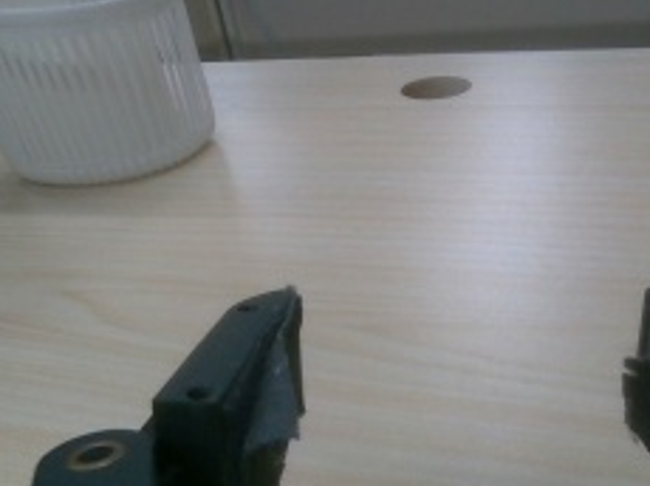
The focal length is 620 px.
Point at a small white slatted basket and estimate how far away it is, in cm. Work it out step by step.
Pixel: (77, 86)
Endpoints: (59, 6), (93, 178)
Apparent size = sqrt((93 - 59)**2 + (178 - 6)**2) = 175 px
True size ~ 8.8 cm
Distance from the camera = focal length * true size / apparent size = 620 * 8.8 / 175 = 31.2 cm
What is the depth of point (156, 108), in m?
0.335
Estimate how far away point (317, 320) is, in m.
0.230
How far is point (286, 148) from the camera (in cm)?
36.5
